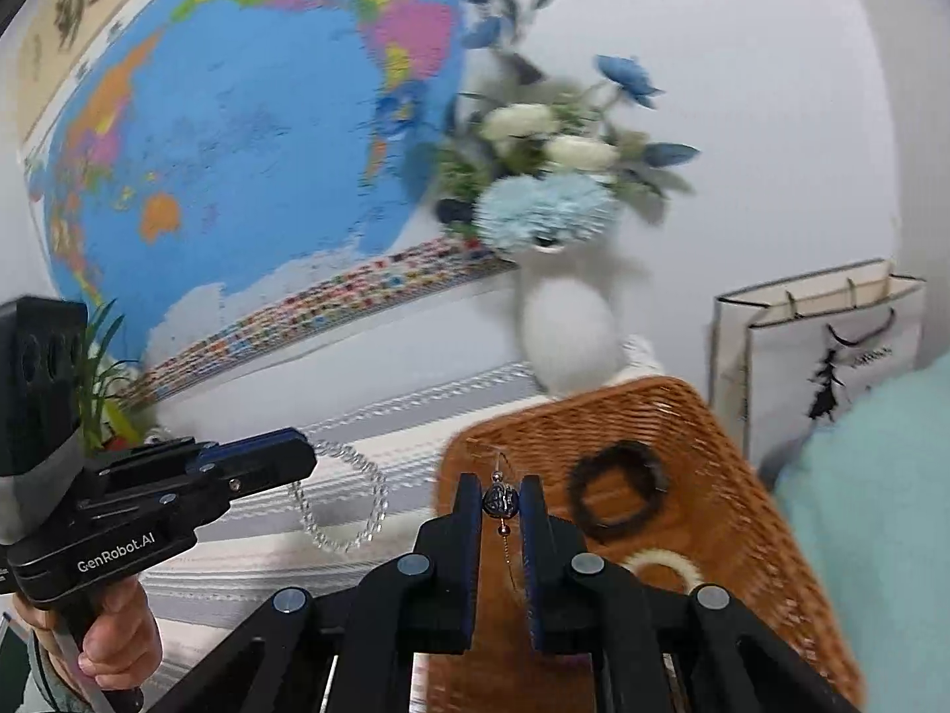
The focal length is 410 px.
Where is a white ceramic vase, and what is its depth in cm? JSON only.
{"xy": [570, 337], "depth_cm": 35.9}
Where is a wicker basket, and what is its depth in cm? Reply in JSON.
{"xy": [718, 516], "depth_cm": 21.3}
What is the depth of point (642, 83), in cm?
25.6
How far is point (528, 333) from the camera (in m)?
0.381
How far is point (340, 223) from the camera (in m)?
0.410
